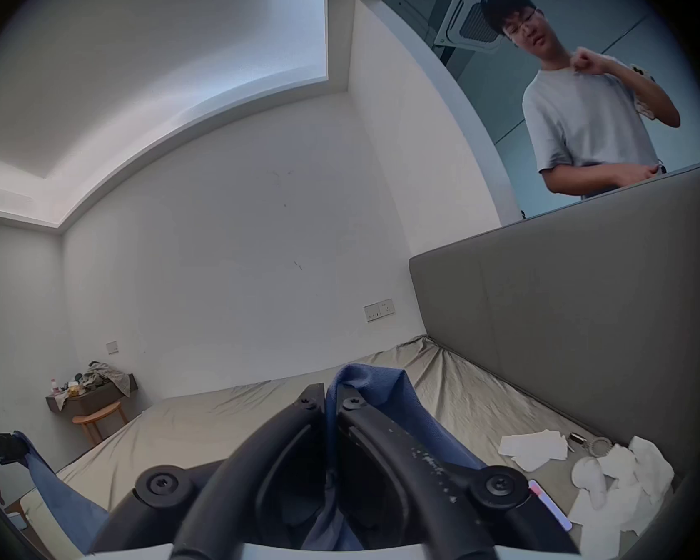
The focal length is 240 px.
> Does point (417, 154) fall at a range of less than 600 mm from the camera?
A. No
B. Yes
A
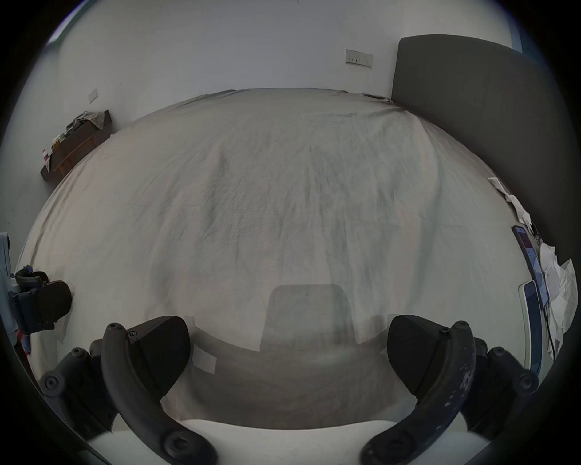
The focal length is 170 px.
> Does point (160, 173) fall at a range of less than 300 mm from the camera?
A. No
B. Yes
B
